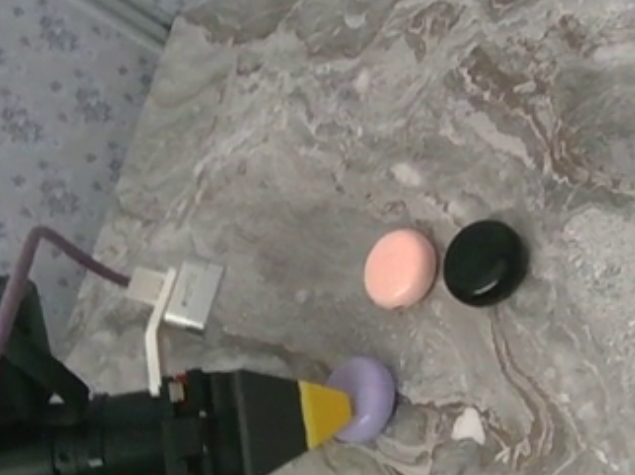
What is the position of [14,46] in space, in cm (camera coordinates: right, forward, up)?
(-32.5, 85.9, 20.7)

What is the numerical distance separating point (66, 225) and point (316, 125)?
15.93 inches

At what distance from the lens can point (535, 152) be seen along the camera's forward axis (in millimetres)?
434

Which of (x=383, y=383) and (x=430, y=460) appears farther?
(x=383, y=383)

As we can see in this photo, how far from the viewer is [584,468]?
0.344 m

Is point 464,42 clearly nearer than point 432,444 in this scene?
No

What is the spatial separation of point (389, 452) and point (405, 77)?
10.39 inches

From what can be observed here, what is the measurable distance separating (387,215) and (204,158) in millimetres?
274

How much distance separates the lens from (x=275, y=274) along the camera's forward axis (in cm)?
57.6

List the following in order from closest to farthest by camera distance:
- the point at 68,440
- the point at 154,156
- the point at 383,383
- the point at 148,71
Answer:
the point at 68,440 < the point at 383,383 < the point at 154,156 < the point at 148,71

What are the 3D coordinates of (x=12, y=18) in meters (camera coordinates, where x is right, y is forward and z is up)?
(-0.328, 0.862, 0.238)

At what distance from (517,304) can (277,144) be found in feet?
0.981

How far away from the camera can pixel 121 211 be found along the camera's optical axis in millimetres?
816

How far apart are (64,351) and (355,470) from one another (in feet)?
1.437

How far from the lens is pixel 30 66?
2.858ft

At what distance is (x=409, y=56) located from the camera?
554mm

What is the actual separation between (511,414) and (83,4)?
737mm

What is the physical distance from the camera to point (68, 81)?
897 mm

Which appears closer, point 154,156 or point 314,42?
point 314,42

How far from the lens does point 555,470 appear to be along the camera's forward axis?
354mm

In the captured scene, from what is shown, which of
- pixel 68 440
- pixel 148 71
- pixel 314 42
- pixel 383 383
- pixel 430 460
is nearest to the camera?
pixel 68 440

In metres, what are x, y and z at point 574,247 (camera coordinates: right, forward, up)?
(0.134, 0.390, -0.005)

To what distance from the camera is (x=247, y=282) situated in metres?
0.600
